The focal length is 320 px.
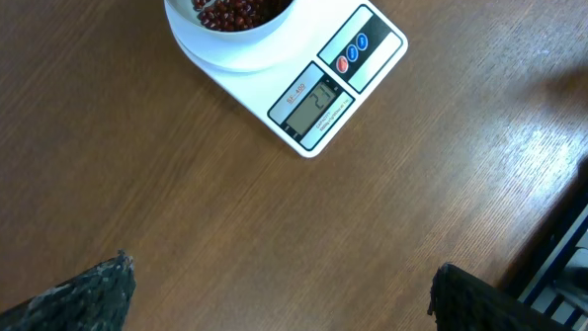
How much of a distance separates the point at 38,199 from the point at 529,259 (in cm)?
49.7

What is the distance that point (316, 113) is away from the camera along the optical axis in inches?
12.03

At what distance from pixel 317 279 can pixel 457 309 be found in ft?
0.792

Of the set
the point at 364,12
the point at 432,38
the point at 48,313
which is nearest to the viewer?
the point at 48,313

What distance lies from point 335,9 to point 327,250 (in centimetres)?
23.2

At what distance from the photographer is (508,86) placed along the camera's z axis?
0.324 meters

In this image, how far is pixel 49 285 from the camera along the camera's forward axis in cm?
31.7

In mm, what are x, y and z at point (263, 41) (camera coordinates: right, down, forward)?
(-28, -111, 287)

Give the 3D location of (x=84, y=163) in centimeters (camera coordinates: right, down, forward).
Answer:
(-21.4, -0.2, 32.2)

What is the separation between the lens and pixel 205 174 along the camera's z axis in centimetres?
32.1

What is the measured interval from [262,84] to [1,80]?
278 mm

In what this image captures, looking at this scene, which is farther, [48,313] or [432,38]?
[432,38]

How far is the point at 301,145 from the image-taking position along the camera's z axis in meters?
0.305

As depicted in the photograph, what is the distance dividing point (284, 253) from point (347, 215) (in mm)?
73

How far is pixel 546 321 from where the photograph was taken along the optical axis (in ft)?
0.210

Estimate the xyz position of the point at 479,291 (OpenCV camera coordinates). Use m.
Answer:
(0.045, 0.031, 0.078)

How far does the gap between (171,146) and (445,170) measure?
0.903ft

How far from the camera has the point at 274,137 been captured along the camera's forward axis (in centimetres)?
32.2

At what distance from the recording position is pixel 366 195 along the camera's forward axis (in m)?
0.320

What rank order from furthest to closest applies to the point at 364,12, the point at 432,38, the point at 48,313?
the point at 432,38 → the point at 364,12 → the point at 48,313

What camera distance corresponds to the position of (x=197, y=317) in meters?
0.315

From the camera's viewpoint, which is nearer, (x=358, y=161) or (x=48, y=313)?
(x=48, y=313)
